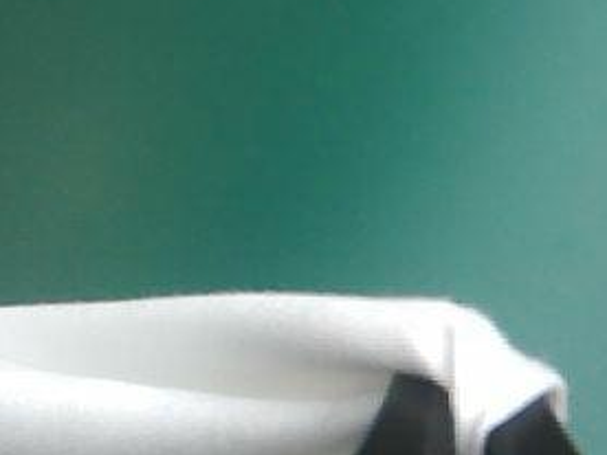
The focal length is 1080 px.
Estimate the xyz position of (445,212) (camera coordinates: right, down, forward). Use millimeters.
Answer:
(79, -8, 607)

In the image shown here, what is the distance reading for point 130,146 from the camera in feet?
2.10

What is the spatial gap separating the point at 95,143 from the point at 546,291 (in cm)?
26.8

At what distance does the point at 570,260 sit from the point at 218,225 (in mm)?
194

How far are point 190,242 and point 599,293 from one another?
223 millimetres

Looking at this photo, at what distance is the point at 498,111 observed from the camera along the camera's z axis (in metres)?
0.65

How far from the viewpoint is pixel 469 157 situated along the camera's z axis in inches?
24.70

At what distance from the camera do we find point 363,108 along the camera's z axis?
0.65 m

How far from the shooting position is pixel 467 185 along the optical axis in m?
0.62

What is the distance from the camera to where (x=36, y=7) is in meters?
0.70

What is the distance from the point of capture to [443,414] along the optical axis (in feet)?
0.35

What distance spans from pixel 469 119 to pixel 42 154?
245 millimetres

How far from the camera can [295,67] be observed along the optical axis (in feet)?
2.19

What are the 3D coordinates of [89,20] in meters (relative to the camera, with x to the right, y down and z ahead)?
(-0.131, -0.129, 0.692)

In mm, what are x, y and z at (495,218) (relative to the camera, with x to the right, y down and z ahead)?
(108, -5, 603)

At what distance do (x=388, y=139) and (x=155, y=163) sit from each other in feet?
0.44

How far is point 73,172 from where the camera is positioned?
0.63m

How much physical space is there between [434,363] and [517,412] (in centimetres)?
1.5
